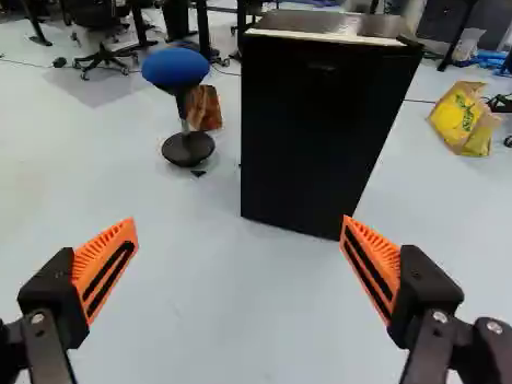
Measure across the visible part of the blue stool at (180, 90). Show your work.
True span ≈ 57.5 cm
Endpoints: (170, 49), (199, 162)
Span in the image = √((199 − 170)² + (162 − 49)²) = 117 px
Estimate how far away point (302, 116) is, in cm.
80.0
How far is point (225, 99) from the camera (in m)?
2.146
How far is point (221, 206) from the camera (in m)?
1.261
